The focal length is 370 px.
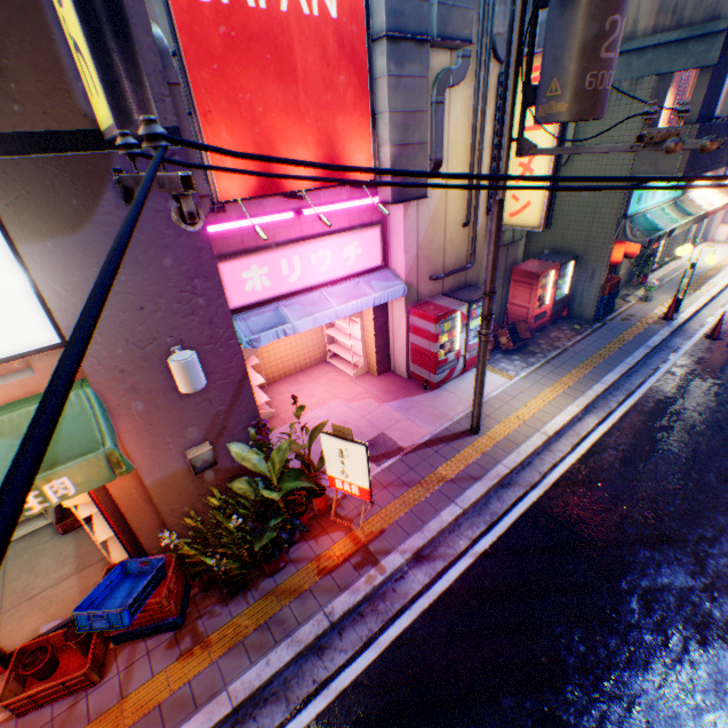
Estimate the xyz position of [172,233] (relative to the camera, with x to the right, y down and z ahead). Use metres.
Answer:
(-2.00, -1.36, 3.82)

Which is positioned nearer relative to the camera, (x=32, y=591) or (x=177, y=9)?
(x=177, y=9)

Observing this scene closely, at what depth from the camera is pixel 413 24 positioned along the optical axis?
603cm

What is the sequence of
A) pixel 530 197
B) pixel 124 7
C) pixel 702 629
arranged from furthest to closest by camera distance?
1. pixel 530 197
2. pixel 702 629
3. pixel 124 7

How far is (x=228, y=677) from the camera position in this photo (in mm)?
4530

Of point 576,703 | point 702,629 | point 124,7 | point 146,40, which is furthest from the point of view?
point 702,629

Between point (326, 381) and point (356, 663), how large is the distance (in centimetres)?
655

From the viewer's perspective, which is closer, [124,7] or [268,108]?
[124,7]

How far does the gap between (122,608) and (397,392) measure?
22.2 feet

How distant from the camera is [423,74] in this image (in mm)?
6485

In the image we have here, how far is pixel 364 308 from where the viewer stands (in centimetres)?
805

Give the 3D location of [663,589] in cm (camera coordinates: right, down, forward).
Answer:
(427, 322, 520)

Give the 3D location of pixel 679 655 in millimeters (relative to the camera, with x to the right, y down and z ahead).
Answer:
(3933, 3635, 4544)

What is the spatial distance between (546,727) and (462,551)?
2151 mm

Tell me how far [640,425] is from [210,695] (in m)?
9.16

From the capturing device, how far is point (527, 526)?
620 cm

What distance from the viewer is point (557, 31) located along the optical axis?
4.03m

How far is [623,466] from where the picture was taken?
714 cm

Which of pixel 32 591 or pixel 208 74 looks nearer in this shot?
pixel 208 74

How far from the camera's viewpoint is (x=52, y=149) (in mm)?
3071

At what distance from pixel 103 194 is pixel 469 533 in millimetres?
6684

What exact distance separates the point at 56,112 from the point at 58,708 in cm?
645

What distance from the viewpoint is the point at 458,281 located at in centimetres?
993
